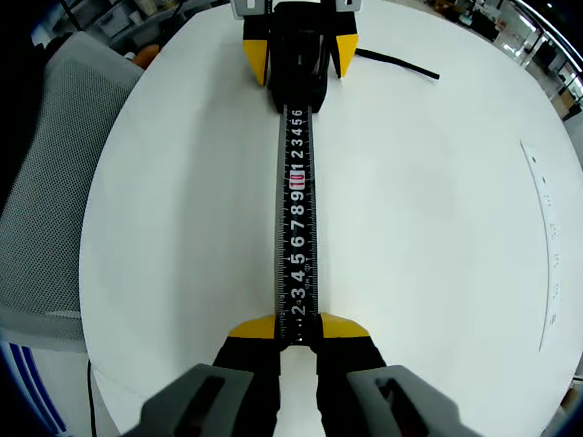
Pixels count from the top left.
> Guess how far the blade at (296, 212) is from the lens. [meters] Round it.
Maybe 0.13 meters.
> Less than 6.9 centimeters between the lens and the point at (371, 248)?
No
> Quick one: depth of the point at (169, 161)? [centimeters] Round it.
Close to 16 centimeters.
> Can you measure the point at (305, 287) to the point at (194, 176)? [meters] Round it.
About 0.12 meters, straight-line.
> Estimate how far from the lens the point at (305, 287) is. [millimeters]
Roughly 112 millimeters.
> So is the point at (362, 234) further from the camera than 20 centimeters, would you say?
No
